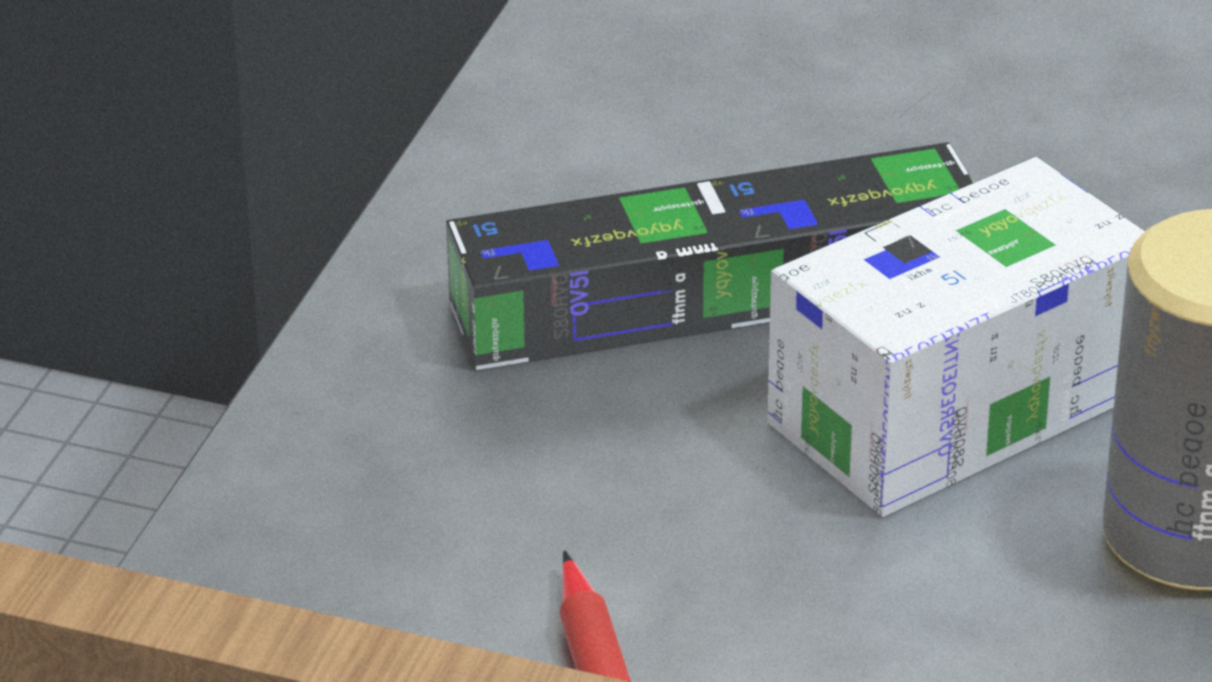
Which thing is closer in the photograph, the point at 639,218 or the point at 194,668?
the point at 194,668

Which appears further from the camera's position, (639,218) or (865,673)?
(639,218)

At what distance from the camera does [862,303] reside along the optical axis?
1.293 metres

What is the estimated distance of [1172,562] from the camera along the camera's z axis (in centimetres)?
126.5

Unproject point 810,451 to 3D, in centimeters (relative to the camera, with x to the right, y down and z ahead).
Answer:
(7.5, 4.0, 133.3)

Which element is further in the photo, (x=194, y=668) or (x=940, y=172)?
(x=940, y=172)

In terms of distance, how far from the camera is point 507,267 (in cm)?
136.6

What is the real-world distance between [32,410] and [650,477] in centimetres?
117.5

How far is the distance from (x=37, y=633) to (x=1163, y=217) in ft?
2.666

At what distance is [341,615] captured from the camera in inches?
49.89

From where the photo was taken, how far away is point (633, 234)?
1.383 meters

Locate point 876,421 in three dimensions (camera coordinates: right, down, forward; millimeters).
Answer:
(95, 29, 1288)

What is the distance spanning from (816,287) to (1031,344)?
81mm

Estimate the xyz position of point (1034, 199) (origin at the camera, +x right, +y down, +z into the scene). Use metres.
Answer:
(0.158, -0.052, 1.344)

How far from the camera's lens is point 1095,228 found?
4.360ft

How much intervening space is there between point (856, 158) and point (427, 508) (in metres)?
0.235

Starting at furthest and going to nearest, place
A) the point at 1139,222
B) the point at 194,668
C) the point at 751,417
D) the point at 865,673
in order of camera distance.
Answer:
the point at 1139,222
the point at 751,417
the point at 865,673
the point at 194,668

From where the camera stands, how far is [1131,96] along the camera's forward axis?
1.530m

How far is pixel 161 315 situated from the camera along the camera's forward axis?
240.3 centimetres

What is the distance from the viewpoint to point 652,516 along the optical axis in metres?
1.309

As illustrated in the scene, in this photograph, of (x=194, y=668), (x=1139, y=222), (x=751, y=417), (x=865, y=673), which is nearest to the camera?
(x=194, y=668)

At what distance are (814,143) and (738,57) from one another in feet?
0.240

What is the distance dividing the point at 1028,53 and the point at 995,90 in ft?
0.110
